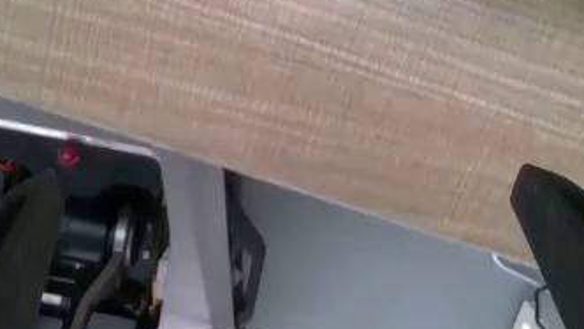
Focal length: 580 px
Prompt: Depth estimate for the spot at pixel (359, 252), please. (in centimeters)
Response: Estimated at 104.6 cm.

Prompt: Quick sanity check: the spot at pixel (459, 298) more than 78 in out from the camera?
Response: no

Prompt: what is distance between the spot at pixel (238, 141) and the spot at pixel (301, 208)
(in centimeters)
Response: Roughly 76.3 cm in a straight line.

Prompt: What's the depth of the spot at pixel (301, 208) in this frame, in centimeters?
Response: Maybe 103.1 cm.

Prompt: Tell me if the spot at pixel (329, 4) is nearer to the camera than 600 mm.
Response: yes

